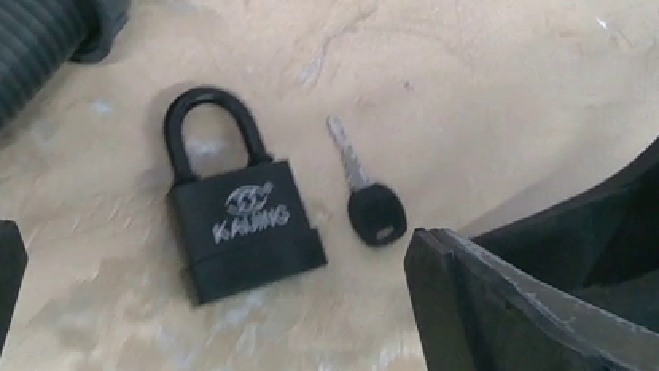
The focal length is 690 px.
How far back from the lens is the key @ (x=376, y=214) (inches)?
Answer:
12.4 inches
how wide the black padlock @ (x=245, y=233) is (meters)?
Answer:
0.053 meters
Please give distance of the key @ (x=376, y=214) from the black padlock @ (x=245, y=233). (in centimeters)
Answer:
7.5 centimeters
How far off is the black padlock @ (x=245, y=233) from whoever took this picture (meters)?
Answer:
0.269 meters
